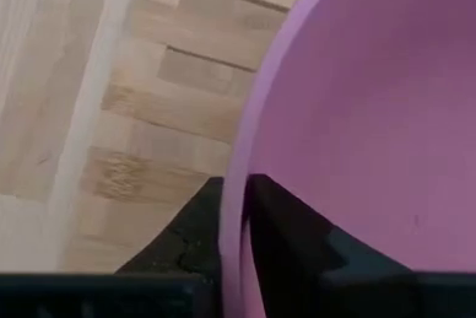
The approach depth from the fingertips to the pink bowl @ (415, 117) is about 4.2 centimeters.
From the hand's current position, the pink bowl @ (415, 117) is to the right.
